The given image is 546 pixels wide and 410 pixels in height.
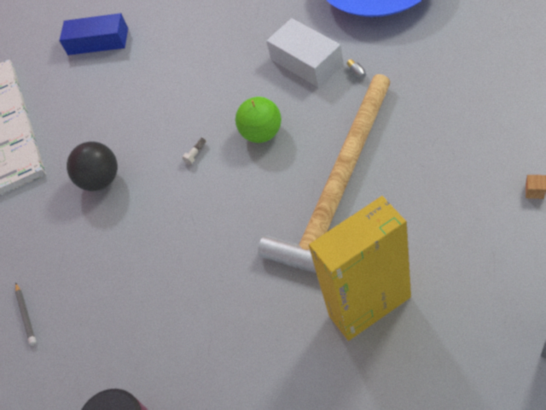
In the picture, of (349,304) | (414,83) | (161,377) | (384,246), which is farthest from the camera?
(414,83)

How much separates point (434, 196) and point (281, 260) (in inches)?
8.07

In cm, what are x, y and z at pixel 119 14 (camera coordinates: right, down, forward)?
(-23.8, -29.3, 114.4)

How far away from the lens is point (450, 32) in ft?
3.44

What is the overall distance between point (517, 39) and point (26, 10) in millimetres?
790

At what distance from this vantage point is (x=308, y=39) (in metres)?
1.03

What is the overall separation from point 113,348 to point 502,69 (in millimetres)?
619

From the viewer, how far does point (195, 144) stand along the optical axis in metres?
1.01

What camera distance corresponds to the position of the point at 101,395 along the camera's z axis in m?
0.71

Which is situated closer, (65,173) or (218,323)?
(218,323)

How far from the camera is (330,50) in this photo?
1.01 meters

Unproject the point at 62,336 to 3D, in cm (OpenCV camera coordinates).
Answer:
(-25.5, 15.9, 89.9)

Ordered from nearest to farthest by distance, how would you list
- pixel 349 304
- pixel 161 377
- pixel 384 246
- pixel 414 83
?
pixel 384 246, pixel 349 304, pixel 161 377, pixel 414 83

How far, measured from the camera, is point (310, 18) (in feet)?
3.65

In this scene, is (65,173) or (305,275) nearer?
(305,275)

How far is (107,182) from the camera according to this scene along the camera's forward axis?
98.0cm

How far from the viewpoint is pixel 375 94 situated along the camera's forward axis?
97.9cm

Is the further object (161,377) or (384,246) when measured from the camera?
(161,377)

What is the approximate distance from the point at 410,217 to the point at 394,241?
0.19 m

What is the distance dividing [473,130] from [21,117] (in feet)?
2.11

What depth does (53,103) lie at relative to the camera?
1114 mm

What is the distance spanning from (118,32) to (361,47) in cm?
36.8

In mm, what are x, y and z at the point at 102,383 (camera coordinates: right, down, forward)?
(-196, 205, 856)
